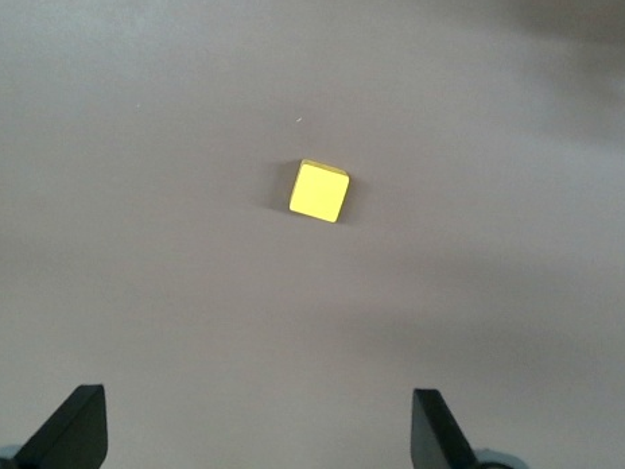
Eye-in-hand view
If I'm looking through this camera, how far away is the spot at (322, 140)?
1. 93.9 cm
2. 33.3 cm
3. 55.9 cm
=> 3. 55.9 cm
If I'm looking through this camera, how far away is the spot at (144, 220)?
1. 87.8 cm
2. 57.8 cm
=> 2. 57.8 cm
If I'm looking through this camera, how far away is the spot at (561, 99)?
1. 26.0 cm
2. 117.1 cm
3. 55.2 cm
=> 3. 55.2 cm
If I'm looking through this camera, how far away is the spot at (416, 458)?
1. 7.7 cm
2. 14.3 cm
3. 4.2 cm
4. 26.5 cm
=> 2. 14.3 cm
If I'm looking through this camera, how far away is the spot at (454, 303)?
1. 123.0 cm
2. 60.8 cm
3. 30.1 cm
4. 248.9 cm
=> 2. 60.8 cm
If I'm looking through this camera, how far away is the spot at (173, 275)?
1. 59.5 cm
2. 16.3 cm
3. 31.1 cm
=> 1. 59.5 cm
